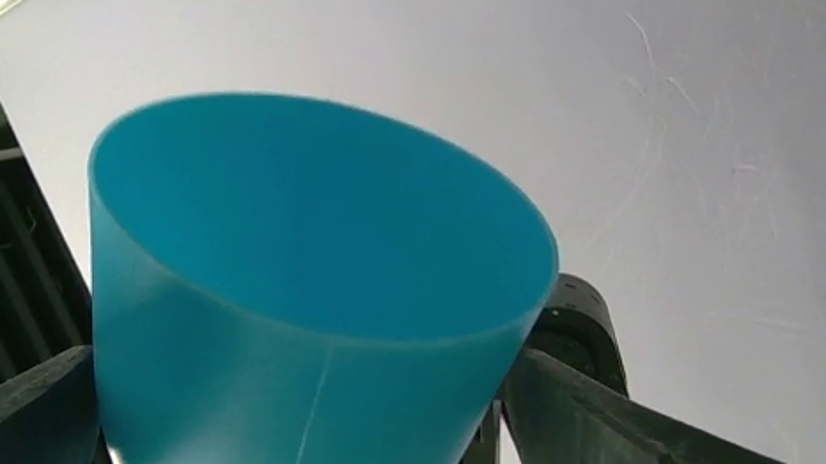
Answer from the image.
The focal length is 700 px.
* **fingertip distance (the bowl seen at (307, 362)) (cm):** 5.3
